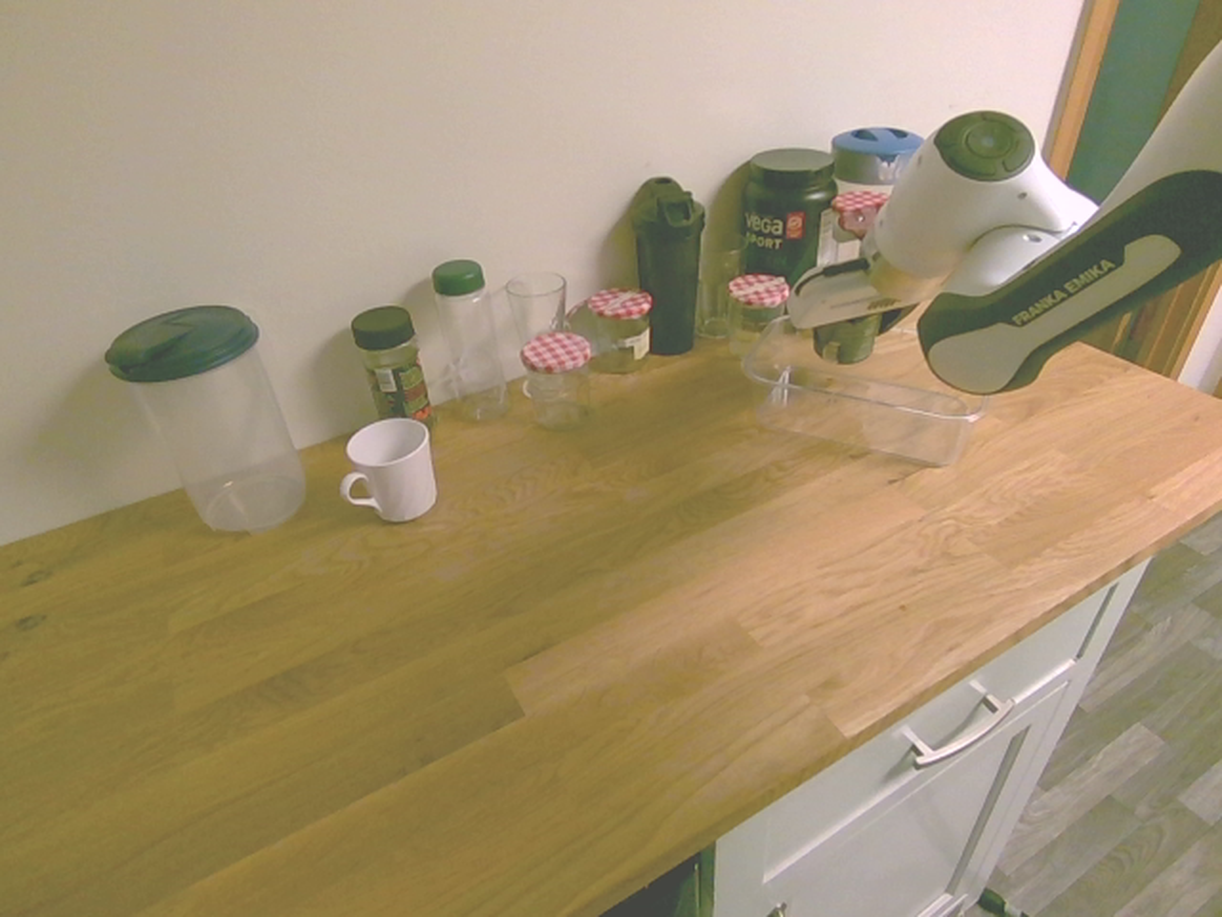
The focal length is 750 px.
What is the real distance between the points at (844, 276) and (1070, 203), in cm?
19.4
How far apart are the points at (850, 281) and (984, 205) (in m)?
0.164
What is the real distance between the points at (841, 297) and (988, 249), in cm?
15.8
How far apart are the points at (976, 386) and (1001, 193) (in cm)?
14.3
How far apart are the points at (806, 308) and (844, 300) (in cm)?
4.1
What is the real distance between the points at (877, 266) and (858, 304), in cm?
7.1
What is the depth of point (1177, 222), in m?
0.408
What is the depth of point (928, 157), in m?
0.576
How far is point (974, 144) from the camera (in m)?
0.559
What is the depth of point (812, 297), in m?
0.729
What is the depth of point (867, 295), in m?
0.740
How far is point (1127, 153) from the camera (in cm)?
42.5
